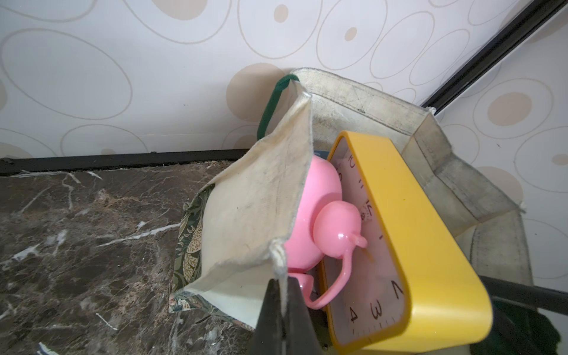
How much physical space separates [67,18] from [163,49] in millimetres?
77

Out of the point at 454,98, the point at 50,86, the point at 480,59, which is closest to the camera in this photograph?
the point at 50,86

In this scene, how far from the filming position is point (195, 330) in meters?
0.229

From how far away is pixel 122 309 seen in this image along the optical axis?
0.217 metres

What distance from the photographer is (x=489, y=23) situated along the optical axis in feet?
1.131

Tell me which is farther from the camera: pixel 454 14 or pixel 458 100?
pixel 458 100

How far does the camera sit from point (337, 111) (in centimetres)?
30.5

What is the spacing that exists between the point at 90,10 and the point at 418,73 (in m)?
0.502

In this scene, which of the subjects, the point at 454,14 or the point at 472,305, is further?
the point at 454,14

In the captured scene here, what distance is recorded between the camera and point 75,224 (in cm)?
23.9

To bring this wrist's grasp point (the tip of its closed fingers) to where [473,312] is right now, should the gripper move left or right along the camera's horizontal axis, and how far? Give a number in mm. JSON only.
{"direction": "right", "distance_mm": 107}

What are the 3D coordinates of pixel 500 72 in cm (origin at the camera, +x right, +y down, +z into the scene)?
(43.1, -19.3, 38.9)

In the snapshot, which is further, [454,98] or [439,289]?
[454,98]

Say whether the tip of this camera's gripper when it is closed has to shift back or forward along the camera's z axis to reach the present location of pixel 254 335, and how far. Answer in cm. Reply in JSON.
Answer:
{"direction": "back", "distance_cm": 3.2}

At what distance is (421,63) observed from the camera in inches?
14.78

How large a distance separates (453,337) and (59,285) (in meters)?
0.346

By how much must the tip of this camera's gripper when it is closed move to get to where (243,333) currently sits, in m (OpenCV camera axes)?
(-0.046, 0.129, 0.147)

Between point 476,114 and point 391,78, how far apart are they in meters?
0.218

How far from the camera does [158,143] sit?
33.0cm

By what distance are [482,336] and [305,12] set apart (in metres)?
0.314

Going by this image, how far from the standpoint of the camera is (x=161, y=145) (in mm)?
334

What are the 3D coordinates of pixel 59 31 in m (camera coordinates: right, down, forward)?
(-0.212, -0.130, 0.189)

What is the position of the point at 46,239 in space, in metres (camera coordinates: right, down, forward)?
(-0.266, 0.066, 0.224)

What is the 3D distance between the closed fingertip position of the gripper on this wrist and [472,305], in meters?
0.110

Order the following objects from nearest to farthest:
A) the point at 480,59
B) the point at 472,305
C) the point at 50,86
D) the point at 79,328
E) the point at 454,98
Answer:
the point at 472,305 < the point at 79,328 < the point at 50,86 < the point at 480,59 < the point at 454,98

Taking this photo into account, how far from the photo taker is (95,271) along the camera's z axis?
0.224 metres

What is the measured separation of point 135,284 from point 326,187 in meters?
0.244
